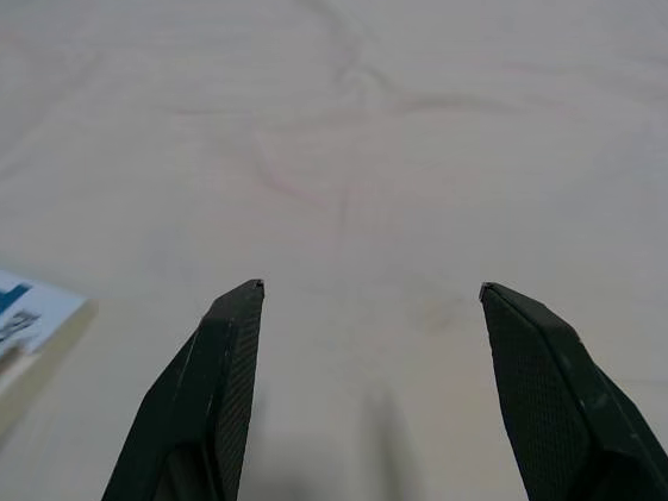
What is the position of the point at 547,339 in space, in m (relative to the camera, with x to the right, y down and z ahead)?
(0.035, 0.015, 0.082)

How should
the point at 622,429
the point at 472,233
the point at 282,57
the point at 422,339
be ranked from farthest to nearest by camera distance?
the point at 282,57
the point at 472,233
the point at 422,339
the point at 622,429

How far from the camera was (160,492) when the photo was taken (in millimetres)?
62

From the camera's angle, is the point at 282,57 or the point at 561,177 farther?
the point at 282,57

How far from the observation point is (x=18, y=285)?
0.253m

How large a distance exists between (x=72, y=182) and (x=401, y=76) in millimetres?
241

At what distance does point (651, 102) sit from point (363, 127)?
0.197 metres

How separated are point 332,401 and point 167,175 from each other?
7.07 inches

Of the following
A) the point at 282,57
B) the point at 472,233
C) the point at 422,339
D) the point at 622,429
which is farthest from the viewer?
the point at 282,57

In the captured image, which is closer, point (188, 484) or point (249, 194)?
point (188, 484)

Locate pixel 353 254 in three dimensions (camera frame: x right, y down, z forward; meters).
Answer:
(0.010, 0.002, 0.260)

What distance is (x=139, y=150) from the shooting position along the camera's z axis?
32.0 centimetres

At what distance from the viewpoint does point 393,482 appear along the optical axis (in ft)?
0.625

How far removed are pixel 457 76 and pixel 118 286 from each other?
0.901 feet

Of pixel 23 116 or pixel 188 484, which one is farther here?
pixel 23 116

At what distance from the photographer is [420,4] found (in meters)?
0.436

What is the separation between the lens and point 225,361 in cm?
7.6

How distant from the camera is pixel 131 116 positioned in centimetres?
34.5

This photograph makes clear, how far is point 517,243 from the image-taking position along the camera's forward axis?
10.21 inches

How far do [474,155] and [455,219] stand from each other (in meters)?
0.058

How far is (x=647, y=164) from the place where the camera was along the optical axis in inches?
11.55

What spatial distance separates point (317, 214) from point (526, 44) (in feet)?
0.796

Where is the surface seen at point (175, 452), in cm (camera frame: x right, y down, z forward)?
(-2.1, 2.7, 6.4)
